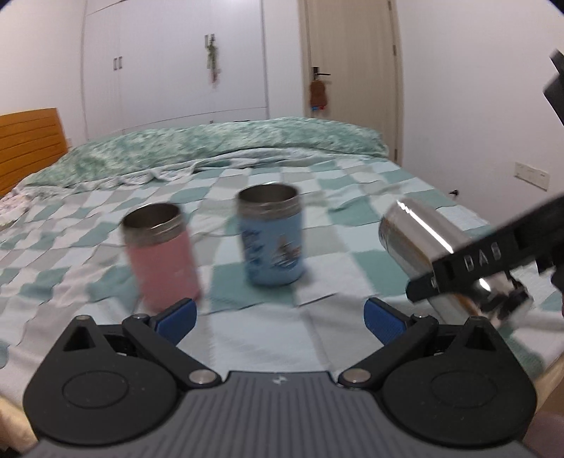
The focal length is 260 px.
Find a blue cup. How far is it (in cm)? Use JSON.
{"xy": [270, 236], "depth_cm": 28.9}
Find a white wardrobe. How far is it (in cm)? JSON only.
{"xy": [176, 63], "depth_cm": 173.2}
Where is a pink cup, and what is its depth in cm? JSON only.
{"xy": [160, 254], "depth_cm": 25.3}
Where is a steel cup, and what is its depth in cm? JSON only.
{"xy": [420, 243], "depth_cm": 19.3}
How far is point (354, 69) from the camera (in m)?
1.88
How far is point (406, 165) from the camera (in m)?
2.25
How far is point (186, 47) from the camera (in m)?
1.68
